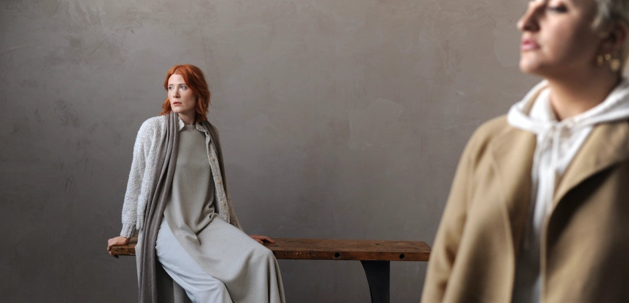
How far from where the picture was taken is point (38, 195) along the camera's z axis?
13.1 feet

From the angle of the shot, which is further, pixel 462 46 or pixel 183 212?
pixel 462 46

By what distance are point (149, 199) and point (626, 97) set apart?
8.02 ft

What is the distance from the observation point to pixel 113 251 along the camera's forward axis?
3.00 metres

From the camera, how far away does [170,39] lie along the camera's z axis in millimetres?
3982

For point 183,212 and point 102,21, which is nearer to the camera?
point 183,212

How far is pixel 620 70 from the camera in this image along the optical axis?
116 cm

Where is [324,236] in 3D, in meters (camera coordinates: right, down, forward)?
(0.07, 0.63, 4.04)

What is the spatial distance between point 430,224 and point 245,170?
1.45m

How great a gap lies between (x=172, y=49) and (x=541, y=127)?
3.27 meters

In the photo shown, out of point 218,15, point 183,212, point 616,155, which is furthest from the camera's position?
point 218,15

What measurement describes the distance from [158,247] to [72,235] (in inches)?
57.2

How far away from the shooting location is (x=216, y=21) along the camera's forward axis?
3980mm

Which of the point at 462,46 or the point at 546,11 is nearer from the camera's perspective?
the point at 546,11

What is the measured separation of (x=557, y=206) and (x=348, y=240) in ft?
7.81

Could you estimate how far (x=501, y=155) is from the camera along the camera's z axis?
1230mm

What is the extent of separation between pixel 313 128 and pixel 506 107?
1.45m

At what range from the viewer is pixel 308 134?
399 cm

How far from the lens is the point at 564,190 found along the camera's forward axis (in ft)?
3.59

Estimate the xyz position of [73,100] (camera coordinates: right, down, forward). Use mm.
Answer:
(-1795, -376, 4000)

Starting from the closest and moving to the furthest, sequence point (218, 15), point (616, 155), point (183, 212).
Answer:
point (616, 155)
point (183, 212)
point (218, 15)

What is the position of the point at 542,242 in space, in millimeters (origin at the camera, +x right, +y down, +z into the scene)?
(476, 191, 1123)

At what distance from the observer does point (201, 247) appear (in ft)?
9.63
